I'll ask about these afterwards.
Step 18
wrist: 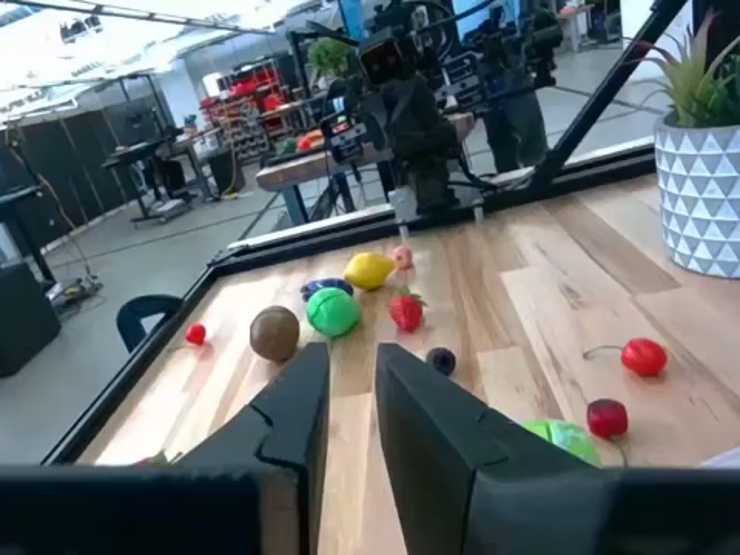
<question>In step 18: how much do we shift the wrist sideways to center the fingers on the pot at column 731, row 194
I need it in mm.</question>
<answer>right by 300</answer>
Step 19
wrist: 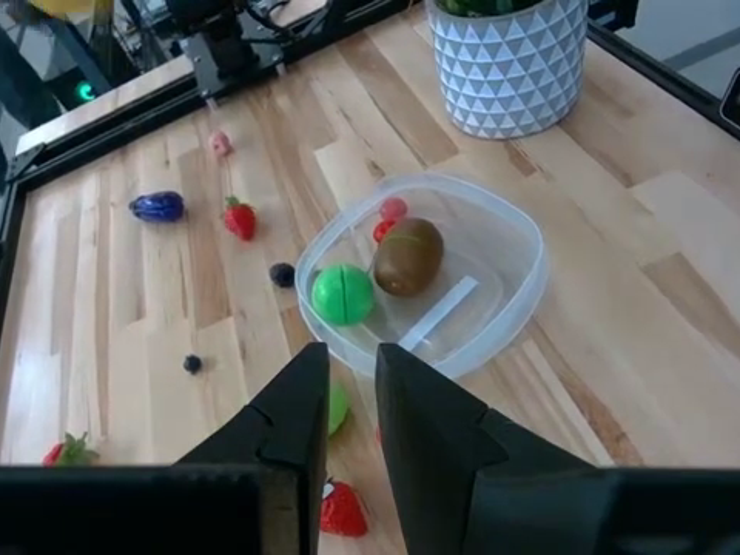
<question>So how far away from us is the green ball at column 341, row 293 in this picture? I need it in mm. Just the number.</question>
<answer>374</answer>
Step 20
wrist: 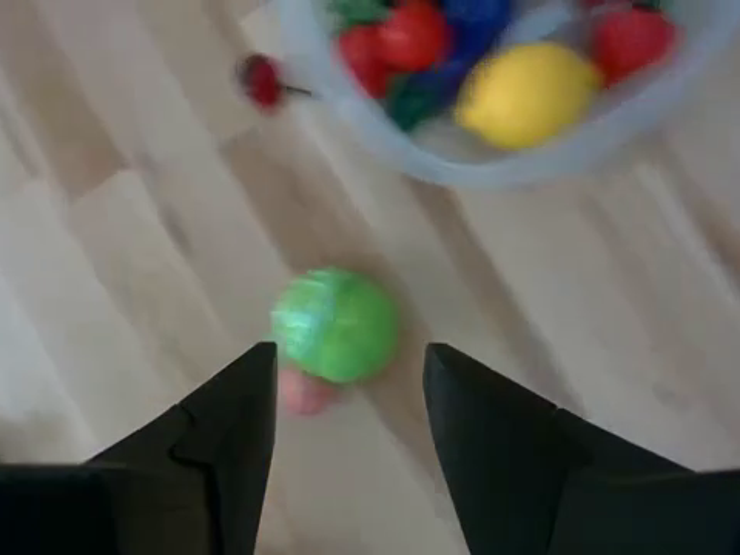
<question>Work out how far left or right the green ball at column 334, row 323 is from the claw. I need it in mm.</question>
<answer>left by 2</answer>
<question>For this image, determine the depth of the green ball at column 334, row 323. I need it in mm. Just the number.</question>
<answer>206</answer>
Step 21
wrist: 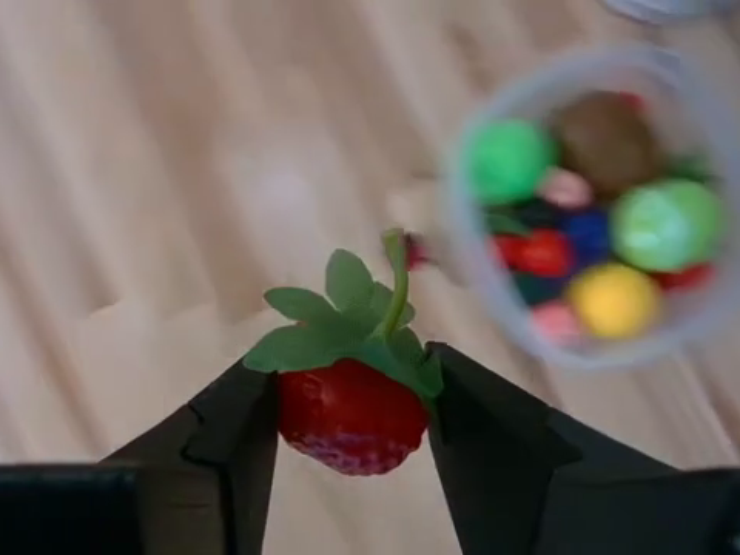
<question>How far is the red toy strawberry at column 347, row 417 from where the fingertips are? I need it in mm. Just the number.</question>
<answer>22</answer>
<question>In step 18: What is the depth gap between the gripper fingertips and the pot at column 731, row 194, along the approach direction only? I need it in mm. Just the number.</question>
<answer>274</answer>
